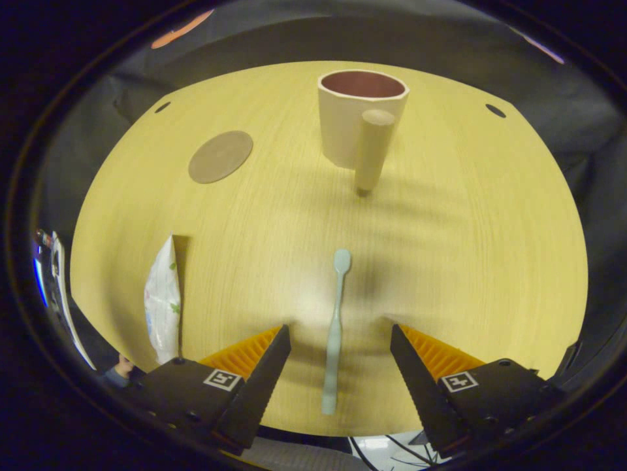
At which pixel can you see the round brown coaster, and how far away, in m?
(220, 156), 0.254 m

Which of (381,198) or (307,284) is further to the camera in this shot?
(381,198)

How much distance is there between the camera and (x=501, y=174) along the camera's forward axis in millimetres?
198

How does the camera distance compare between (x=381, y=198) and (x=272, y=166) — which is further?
(x=272, y=166)

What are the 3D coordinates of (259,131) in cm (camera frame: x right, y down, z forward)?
(-7.9, -16.8, 26.6)

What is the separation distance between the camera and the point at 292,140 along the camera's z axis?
0.246 m

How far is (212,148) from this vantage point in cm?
26.6

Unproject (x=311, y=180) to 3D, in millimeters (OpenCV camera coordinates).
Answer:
(-3, -65, 218)

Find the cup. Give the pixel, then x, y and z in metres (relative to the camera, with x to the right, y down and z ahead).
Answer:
(349, 121), at (0.025, -0.103, 0.148)

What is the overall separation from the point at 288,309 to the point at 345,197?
5.05 inches

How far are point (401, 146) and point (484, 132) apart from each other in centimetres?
18.8

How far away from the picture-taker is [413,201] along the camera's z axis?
0.639 feet

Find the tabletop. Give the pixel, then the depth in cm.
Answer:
(479,249), 16.7 cm

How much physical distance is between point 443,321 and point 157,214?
0.356 m

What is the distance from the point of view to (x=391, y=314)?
0.515 ft

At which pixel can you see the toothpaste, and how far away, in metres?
(162,303), 0.162 metres

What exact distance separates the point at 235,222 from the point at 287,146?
120 mm

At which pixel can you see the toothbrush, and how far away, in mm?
(334, 327), 156 mm

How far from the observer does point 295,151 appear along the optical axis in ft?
0.780

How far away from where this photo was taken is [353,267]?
0.177 metres

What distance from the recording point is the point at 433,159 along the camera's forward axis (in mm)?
212

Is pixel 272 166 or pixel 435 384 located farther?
pixel 272 166
